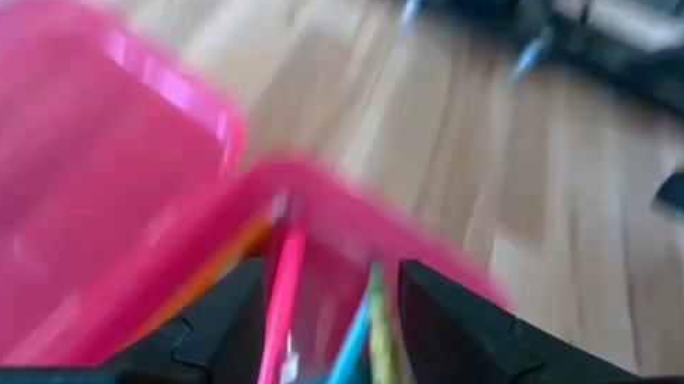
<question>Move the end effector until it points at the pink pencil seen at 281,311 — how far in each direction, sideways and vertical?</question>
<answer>1.8 cm left, then 5.8 cm down</answer>
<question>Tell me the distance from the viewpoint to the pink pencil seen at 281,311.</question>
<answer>20.1 cm</answer>
